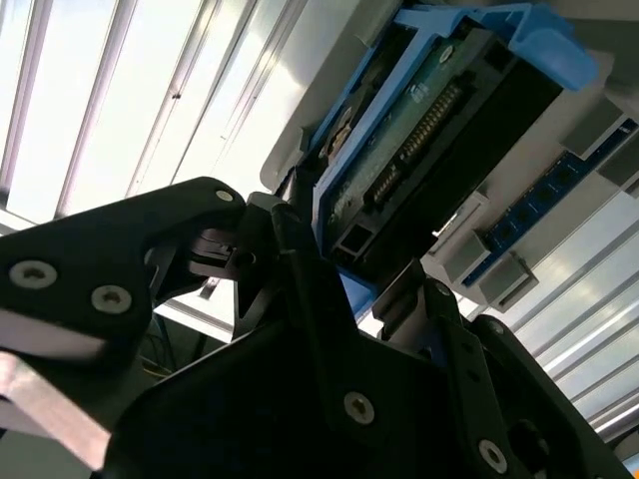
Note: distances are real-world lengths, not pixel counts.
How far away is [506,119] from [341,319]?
2.38 inches

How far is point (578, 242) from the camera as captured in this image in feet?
0.95

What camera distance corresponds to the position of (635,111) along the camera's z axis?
0.11 m

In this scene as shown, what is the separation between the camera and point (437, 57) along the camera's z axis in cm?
11.0

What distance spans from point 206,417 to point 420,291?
3.13 inches

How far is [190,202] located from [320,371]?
0.06 m

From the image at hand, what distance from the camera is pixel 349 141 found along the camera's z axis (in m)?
0.14

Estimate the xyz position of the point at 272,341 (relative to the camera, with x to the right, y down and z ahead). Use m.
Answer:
(-0.009, 0.021, 0.080)

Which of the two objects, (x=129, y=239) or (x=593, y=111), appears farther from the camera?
(x=593, y=111)

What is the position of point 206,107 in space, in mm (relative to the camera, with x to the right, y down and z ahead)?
(-70, -80, 245)

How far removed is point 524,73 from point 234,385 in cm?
8.8

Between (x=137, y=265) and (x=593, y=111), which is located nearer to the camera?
(x=137, y=265)

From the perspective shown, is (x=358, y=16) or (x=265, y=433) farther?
(x=358, y=16)

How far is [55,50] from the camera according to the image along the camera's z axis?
0.749 ft

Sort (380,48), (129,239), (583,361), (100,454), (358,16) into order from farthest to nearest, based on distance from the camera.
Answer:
(583,361), (358,16), (380,48), (129,239), (100,454)

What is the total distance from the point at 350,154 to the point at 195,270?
0.07m

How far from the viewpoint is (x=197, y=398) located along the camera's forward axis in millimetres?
64

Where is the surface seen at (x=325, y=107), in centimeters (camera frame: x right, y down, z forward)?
(0.5, -7.7, 23.6)

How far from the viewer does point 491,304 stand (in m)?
0.28

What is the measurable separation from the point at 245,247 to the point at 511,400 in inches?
3.20

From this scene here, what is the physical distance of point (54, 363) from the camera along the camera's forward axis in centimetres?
6.4

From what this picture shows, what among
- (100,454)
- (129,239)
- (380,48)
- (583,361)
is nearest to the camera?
(100,454)

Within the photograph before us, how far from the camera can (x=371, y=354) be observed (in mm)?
88
